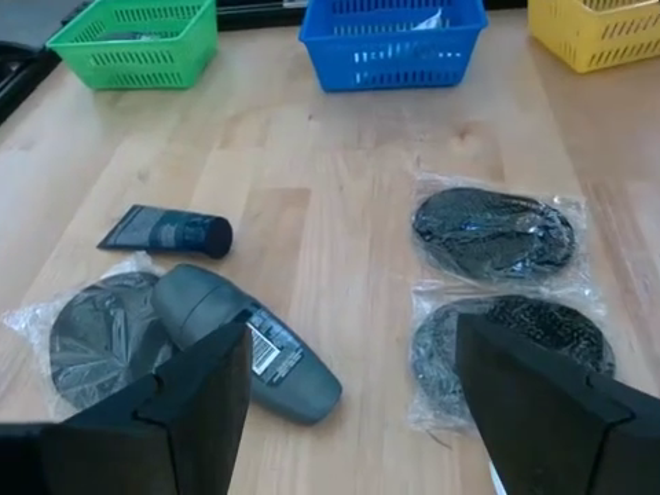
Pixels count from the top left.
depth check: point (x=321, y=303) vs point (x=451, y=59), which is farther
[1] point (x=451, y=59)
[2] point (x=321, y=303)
1

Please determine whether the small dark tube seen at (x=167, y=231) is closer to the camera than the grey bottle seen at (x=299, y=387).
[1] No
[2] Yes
1

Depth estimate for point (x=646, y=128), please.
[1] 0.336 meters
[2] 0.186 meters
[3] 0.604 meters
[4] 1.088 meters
1

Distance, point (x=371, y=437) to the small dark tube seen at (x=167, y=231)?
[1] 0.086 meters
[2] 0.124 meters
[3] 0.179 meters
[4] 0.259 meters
3

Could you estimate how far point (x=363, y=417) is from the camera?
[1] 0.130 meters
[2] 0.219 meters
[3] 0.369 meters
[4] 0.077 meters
2

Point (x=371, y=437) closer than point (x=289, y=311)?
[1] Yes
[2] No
1

